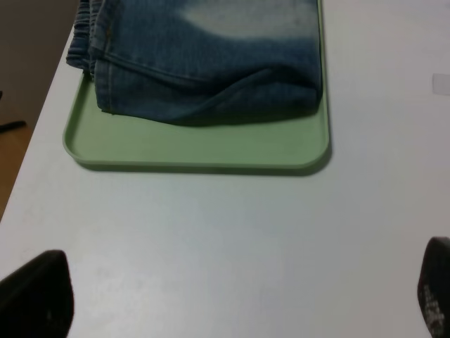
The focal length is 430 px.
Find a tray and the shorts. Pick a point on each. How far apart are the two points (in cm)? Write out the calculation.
Tray: pixel (197, 151), depth ~ 40.0 cm
Shorts: pixel (211, 63), depth ~ 40.0 cm
Offset in the image plane ~ 8.2 cm
Depth offset = 40.0 - 40.0 = 0.0 cm
Total distance = sqrt(offset in the image plane**2 + depth offset**2) = sqrt(8.2**2 + 0.0**2) = 8.2 cm
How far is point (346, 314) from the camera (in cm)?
32.0
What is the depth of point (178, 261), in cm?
34.8
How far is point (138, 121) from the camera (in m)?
0.422
